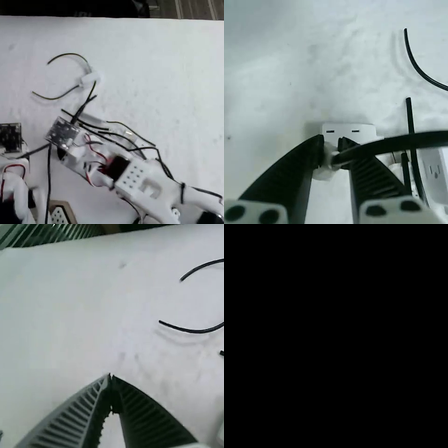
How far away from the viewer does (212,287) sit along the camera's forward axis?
12.95 inches

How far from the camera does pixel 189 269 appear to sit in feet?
1.223

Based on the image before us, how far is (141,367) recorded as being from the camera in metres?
0.292

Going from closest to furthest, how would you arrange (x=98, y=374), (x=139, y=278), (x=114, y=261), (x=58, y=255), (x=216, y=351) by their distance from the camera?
1. (x=216, y=351)
2. (x=98, y=374)
3. (x=139, y=278)
4. (x=114, y=261)
5. (x=58, y=255)

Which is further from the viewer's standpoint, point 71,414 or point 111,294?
point 111,294

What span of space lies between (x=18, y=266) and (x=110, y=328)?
40.4 centimetres

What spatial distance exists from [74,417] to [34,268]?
1.843 feet

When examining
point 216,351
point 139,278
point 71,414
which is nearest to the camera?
point 71,414

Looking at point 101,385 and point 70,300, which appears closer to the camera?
point 101,385

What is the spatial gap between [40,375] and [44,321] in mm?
121

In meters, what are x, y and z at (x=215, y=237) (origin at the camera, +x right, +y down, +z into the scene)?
(0.181, -0.173, 0.398)

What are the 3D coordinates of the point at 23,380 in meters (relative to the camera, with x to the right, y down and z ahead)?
(-0.133, 0.066, 0.358)

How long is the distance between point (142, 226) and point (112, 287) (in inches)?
7.78

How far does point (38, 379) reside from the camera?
34.7 cm

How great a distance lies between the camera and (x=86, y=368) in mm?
326

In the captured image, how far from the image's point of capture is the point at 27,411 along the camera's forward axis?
317 mm

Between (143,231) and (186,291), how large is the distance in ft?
0.758

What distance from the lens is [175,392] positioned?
0.253 m

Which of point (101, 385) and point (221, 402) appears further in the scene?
point (221, 402)

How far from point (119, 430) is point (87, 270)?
0.343m

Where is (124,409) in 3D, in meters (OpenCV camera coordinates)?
(0.006, 0.033, 0.104)

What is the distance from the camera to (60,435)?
86 mm

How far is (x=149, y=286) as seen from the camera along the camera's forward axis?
15.14 inches
